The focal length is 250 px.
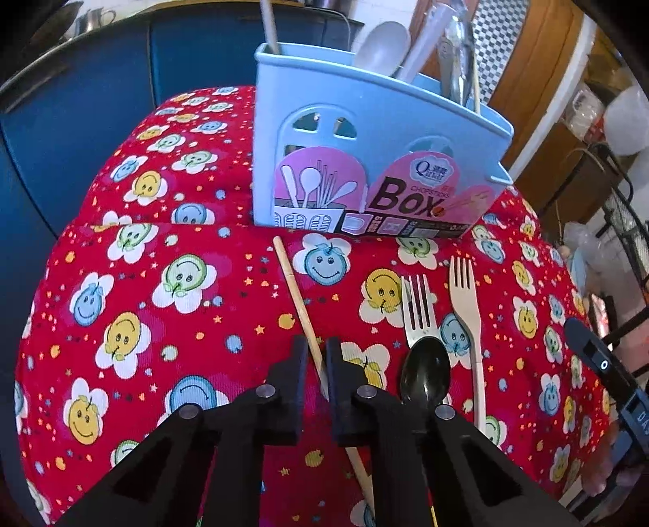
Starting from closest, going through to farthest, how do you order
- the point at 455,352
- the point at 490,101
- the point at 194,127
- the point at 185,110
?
1. the point at 455,352
2. the point at 194,127
3. the point at 185,110
4. the point at 490,101

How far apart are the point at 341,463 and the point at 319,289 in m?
0.10

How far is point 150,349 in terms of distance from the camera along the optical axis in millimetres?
108

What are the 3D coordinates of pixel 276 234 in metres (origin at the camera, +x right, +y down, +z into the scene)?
(-0.028, -0.028, 0.159)

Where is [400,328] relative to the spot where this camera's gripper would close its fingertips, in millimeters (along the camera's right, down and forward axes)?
(48, -5, 9)

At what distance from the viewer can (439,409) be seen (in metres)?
0.06

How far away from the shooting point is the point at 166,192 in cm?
17.1

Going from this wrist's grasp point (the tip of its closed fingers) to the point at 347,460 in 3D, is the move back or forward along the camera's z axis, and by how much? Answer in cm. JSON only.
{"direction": "back", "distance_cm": 3.3}

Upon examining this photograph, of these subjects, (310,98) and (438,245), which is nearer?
(310,98)

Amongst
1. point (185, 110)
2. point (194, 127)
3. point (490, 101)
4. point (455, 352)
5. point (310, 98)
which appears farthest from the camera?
point (490, 101)

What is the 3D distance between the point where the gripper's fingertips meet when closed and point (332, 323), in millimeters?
13

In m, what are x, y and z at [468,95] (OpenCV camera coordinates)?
(0.108, -0.133, 0.121)

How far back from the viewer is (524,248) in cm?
20.4

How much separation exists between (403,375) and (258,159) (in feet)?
0.45

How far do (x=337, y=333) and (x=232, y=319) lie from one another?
57mm

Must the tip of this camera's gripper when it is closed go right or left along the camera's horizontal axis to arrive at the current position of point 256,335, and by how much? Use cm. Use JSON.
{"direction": "left", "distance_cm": 3.2}

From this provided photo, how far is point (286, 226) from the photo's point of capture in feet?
0.53

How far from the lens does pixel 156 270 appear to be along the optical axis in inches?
5.15

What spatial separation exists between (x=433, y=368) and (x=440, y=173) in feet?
0.36

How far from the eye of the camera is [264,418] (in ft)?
0.22

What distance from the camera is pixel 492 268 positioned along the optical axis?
179 millimetres

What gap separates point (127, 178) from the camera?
6.48 inches

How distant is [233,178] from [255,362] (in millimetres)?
149

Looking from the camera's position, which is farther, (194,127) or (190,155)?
(194,127)

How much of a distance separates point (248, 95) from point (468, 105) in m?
0.30

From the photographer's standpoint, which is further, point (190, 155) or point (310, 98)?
point (190, 155)

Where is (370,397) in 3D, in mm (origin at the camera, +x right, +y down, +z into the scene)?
(16, 38, 72)
